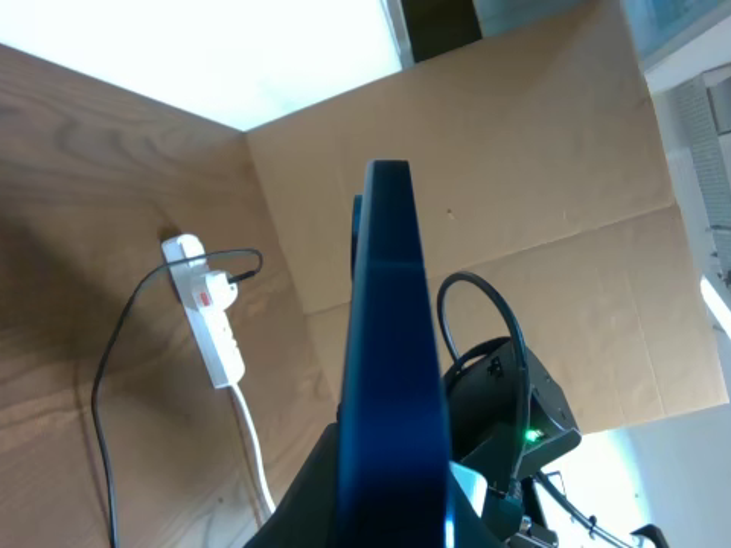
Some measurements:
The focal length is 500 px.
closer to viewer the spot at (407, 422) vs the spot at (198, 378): The spot at (407, 422).
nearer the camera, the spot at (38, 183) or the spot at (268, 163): The spot at (38, 183).
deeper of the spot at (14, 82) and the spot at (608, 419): The spot at (608, 419).
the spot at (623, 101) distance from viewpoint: 87.4 centimetres.
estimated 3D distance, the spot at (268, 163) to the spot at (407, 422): 103.7 centimetres.
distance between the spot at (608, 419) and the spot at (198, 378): 79.7 centimetres.
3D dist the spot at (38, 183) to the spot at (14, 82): 10.3 centimetres.
